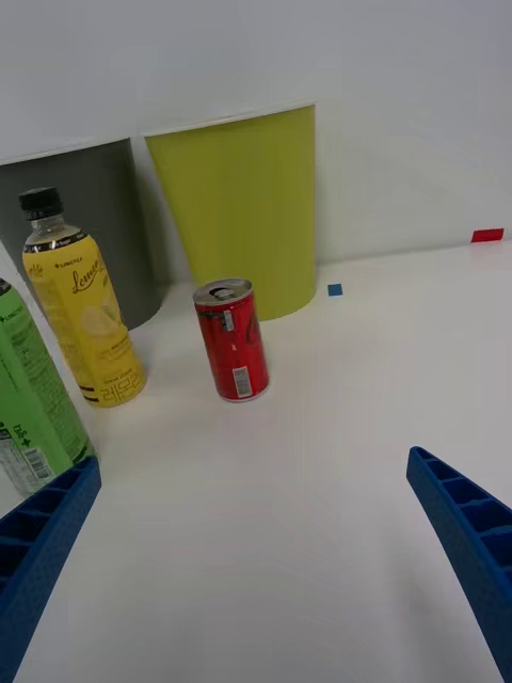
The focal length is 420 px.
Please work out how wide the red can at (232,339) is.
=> 50 millimetres
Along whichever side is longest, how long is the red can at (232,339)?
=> 113 millimetres
